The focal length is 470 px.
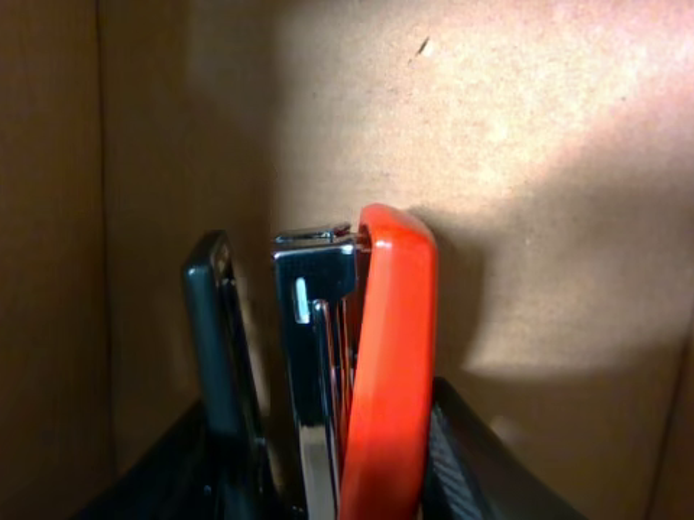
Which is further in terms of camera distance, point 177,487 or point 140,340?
point 140,340

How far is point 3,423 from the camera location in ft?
0.25

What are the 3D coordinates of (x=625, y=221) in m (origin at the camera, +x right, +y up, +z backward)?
(0.059, 0.008, -0.103)

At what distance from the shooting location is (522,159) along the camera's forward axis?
10.0 centimetres

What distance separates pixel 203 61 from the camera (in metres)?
0.10

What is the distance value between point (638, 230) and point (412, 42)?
0.203 ft

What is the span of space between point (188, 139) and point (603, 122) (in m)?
0.09

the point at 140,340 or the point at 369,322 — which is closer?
the point at 369,322

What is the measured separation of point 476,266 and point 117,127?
8.3 cm

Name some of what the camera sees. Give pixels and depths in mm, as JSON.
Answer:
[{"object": "container", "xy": [548, 172], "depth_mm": 101}, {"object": "red stapler", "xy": [388, 360], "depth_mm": 77}]

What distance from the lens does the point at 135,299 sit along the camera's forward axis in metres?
0.11

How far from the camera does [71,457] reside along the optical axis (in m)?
0.10

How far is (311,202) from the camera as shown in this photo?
10.1 centimetres

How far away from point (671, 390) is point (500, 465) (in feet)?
0.23

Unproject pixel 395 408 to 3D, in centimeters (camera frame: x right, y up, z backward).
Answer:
(0.8, -2.4, -7.8)

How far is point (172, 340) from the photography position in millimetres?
108

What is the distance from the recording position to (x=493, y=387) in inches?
4.37
